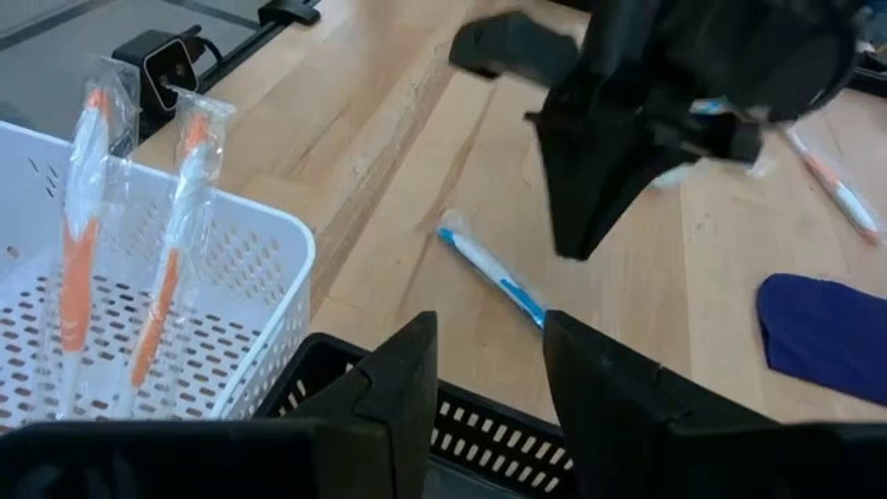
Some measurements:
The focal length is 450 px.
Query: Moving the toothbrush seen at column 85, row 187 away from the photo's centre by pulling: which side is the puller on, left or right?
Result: left
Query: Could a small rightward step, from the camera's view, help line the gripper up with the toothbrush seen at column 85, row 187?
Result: no
